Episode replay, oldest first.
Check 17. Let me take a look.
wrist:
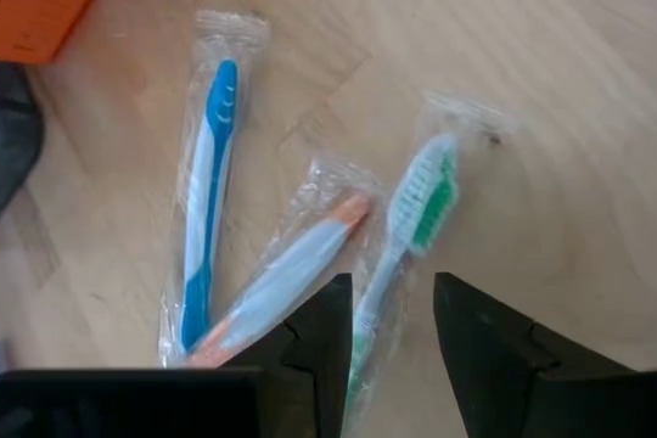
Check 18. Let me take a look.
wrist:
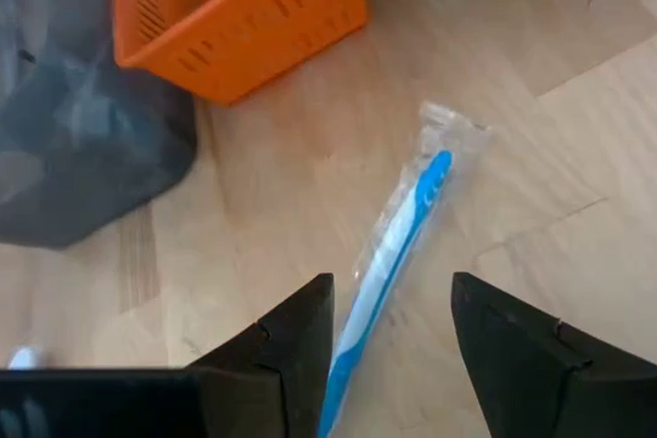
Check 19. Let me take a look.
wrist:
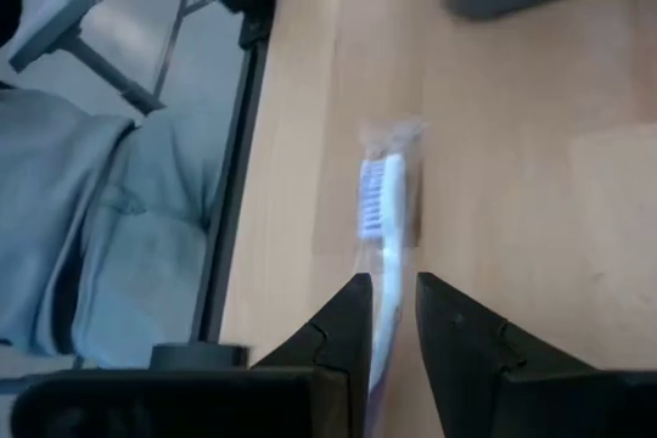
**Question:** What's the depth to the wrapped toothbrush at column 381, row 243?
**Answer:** roughly 0.144 m

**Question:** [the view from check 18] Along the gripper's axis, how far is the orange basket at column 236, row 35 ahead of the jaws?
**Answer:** roughly 0.085 m

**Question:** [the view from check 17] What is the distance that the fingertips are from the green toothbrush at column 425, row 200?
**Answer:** roughly 0.026 m

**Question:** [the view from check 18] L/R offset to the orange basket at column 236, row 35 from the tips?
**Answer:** 0.060 m left

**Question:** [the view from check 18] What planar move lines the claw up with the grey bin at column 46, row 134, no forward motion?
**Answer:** 0.130 m left / 0.034 m up

